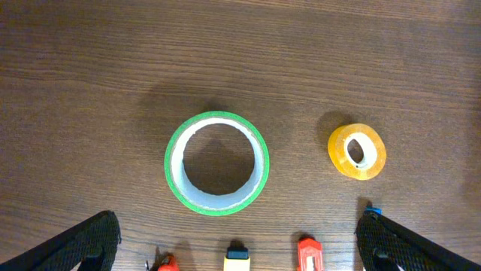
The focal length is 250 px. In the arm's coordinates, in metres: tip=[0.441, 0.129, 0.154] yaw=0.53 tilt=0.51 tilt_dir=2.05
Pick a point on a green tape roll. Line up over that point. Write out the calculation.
Green tape roll: at (209, 204)
Where the gripper would land: (235, 176)
Error right in the picture ~ -0.022 m
Error up in the picture ~ -0.020 m
Picture right, in the arm's axes = (cos(yaw), sin(yaw)) = (cos(0.53), sin(0.53)) = (0.863, 0.506)
Picture up, in the arm's axes = (-sin(yaw), cos(yaw)) = (-0.506, 0.863)
Move = error right * picture right + error up * picture up = -0.022 * (0.863, 0.506) + (-0.020) * (-0.506, 0.863) = (-0.009, -0.028) m
Goal = tip + move = (0.441, 0.129) + (-0.009, -0.028) = (0.432, 0.101) m
Distance to move = sqrt((-0.009)**2 + (-0.028)**2) = 0.029 m
Lined up before the move (within 0.02 m)? 0.029 >= 0.02, so no
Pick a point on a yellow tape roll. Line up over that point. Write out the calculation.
Yellow tape roll: at (363, 170)
Where the gripper would land: (235, 176)
Error right in the picture ~ 0.131 m
Error up in the picture ~ 0.008 m
Picture right, in the arm's axes = (cos(yaw), sin(yaw)) = (cos(0.53), sin(0.53)) = (0.863, 0.506)
Picture up, in the arm's axes = (-sin(yaw), cos(yaw)) = (-0.506, 0.863)
Move = error right * picture right + error up * picture up = 0.131 * (0.863, 0.506) + 0.008 * (-0.506, 0.863) = (0.109, 0.073) m
Goal = tip + move = (0.441, 0.129) + (0.109, 0.073) = (0.550, 0.202) m
Distance to move = sqrt(0.109**2 + 0.073**2) = 0.131 m
Lined up before the move (within 0.02 m)? 0.131 >= 0.02, so no
